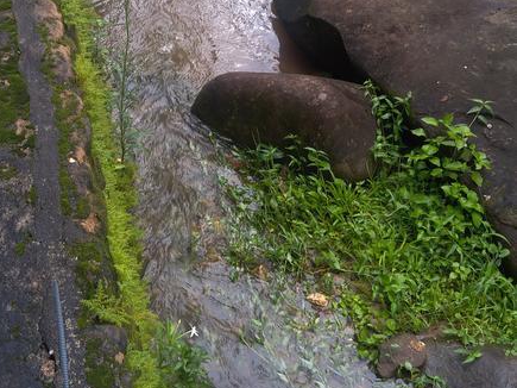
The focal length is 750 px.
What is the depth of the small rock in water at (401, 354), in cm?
311.9
